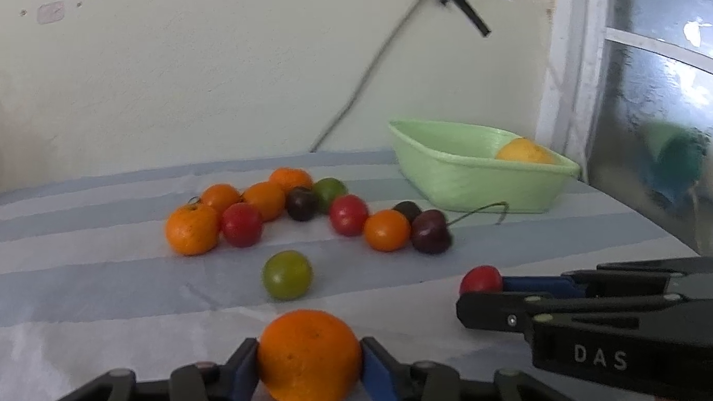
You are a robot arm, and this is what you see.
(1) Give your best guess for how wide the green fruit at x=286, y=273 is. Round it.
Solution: 3 cm
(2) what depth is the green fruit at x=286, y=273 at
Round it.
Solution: 20 cm
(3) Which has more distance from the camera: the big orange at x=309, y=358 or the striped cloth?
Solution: the striped cloth
